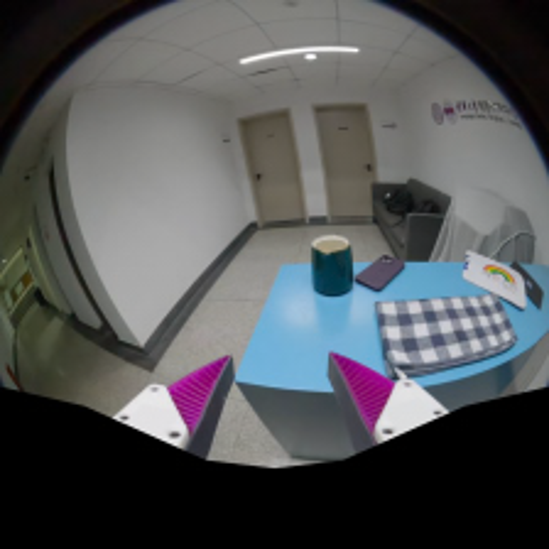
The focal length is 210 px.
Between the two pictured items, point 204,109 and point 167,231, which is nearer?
point 167,231

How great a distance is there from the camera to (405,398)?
7.5cm

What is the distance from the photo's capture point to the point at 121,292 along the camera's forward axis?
139.1cm

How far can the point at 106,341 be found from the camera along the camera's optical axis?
66.13 inches

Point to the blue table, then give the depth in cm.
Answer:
(307, 332), 42.2 cm

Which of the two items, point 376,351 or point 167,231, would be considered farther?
point 167,231

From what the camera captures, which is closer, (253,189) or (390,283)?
(390,283)

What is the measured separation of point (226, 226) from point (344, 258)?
295.1cm

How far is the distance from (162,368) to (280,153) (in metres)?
3.687

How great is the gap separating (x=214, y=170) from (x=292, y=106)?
1780 mm

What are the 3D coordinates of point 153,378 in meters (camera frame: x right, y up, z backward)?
(-0.965, -0.831, -1.343)

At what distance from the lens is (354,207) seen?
3584 mm

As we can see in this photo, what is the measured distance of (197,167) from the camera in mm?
2387

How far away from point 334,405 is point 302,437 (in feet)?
0.901

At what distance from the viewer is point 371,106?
2.449 meters

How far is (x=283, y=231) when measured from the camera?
11.869 ft

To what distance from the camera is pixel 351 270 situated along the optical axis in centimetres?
49.1

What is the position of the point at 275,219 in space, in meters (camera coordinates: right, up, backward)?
(0.015, 1.058, -4.081)

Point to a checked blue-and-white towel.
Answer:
[444, 332]

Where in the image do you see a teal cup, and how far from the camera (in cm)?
(329, 263), 46.2 cm
